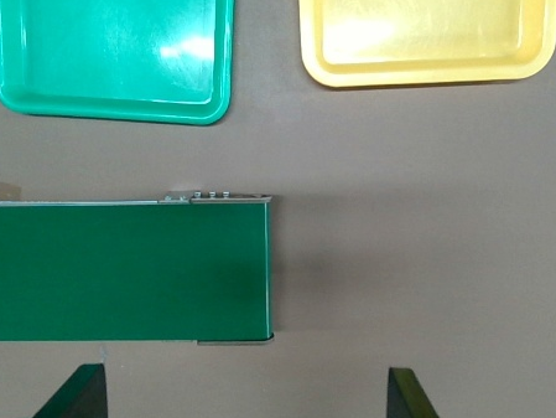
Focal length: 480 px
The scene depth at the surface at (430, 319) is 58 cm.
The scene depth at the surface at (531, 340) is 59 cm.
The scene depth at the surface at (388, 53) is 52 cm.
The scene depth at the surface at (26, 323) is 51 cm.
The scene depth at the surface at (128, 413) is 62 cm.
The scene depth at the surface at (383, 16) is 51 cm.
The distance from the camera to the surface at (546, 135) is 54 cm.
